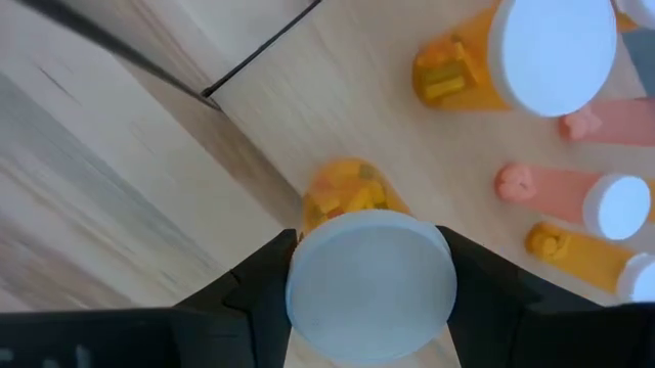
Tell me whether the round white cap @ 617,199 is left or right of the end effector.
It's right for the round white cap @ 617,199.
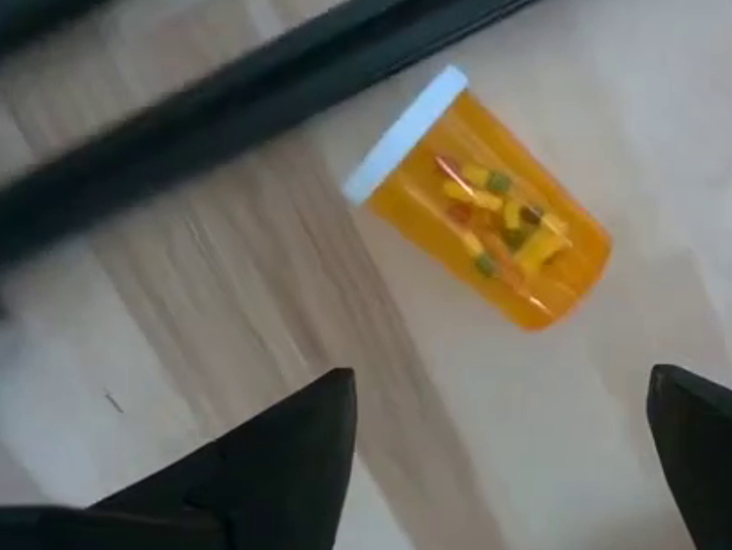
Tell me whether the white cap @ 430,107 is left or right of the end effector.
It's left for the white cap @ 430,107.
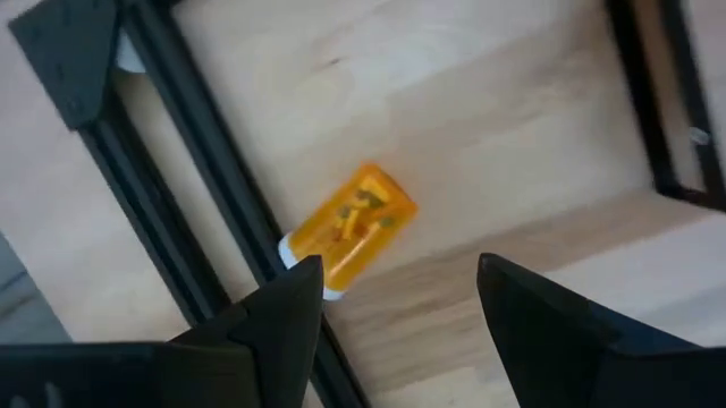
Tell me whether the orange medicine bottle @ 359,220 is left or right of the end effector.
It's left for the orange medicine bottle @ 359,220.
